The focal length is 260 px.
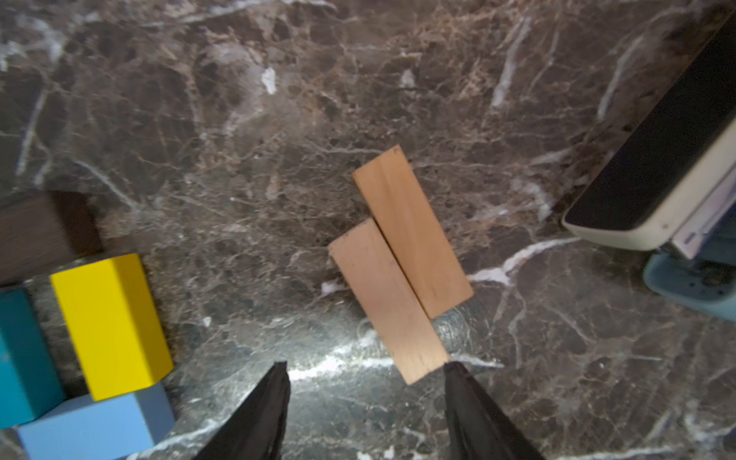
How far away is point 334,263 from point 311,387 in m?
0.064

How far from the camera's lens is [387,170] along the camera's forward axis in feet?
0.381

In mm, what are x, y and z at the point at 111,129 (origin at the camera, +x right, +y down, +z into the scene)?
(-126, -47, 128)

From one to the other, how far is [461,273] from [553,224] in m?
0.058

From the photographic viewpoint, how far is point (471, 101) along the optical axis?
0.128 metres

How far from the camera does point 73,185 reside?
5.10 inches

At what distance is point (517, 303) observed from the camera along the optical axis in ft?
0.446

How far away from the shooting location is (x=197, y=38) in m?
0.125

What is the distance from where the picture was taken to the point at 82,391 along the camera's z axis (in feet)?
0.454

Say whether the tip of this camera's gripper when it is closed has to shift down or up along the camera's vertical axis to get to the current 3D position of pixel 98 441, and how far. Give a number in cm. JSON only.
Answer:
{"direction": "down", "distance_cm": 4.5}

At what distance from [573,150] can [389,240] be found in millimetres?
104

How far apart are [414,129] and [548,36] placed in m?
0.077

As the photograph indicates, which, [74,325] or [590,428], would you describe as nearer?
[74,325]

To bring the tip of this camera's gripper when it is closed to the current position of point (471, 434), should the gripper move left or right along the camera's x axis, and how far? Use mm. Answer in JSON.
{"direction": "right", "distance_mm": 29}

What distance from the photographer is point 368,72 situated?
0.126 metres

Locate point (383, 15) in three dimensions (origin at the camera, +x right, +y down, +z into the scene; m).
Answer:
(0.009, -0.097, 0.124)

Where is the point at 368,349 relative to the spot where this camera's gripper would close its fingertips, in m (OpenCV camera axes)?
(0.001, 0.008, 0.043)

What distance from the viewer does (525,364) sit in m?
0.139

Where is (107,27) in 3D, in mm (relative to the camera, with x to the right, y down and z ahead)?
(-124, -91, 124)

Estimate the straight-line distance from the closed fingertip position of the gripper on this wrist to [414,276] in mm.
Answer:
46

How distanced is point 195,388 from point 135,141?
0.403 ft

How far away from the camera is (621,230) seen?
10.1cm

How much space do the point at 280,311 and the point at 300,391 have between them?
0.043 m
